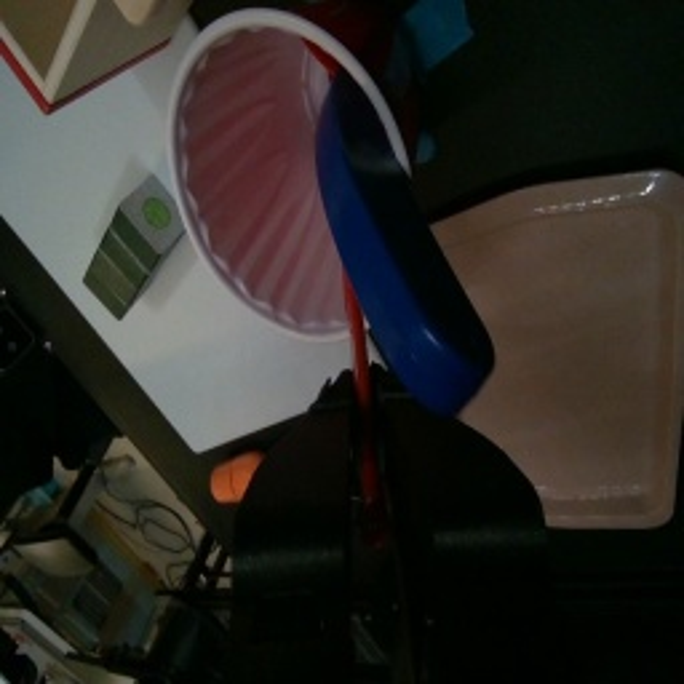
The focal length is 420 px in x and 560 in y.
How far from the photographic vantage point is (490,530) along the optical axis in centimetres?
7.2

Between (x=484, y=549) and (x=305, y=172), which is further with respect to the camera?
(x=305, y=172)

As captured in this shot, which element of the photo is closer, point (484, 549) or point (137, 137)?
point (484, 549)

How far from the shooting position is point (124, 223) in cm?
30.0

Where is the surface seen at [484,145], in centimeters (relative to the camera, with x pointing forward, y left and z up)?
(23.2, -7.8, 8.2)

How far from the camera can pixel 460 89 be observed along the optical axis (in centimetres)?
22.2

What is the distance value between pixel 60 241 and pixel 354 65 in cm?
38.0

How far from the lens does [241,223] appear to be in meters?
0.21

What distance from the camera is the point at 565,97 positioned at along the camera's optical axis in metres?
0.21

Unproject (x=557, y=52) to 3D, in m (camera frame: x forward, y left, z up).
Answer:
(0.200, -0.103, 0.106)

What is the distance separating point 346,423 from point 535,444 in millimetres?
268

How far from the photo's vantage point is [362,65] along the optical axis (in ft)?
0.45

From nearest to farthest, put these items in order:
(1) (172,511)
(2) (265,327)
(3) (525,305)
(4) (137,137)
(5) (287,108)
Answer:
(5) (287,108), (3) (525,305), (4) (137,137), (2) (265,327), (1) (172,511)

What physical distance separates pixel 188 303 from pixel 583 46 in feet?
1.06

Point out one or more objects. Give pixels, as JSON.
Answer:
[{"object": "blue toy knife", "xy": [402, 268]}]

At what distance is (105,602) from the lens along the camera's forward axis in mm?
2327

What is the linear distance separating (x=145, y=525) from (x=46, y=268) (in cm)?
220.6

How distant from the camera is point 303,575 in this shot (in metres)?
0.07
